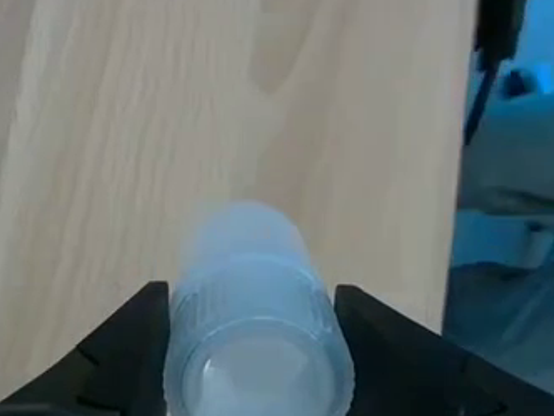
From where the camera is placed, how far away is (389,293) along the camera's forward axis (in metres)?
0.245

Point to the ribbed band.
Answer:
(244, 319)

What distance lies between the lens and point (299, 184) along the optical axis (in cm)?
23.9

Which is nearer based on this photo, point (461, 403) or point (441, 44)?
point (461, 403)

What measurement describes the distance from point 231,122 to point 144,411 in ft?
0.562

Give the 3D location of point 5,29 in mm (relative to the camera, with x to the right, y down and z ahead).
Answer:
(-132, -87, 250)

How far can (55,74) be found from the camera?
0.212 m

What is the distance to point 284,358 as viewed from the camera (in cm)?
8.5

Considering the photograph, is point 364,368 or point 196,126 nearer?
point 364,368

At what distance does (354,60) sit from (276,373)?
19.4 cm

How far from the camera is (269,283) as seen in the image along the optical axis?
93 mm

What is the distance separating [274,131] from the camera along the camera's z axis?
0.238 metres

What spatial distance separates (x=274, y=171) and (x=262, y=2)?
0.075 metres

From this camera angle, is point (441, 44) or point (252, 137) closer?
point (252, 137)

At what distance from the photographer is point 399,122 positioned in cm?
25.6

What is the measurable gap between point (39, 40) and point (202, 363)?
0.590ft

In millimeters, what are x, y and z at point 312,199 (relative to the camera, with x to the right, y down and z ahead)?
(15, -4, 240)

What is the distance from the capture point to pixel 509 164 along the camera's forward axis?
750 millimetres

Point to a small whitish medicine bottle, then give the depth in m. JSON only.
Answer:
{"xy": [244, 356], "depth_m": 0.084}
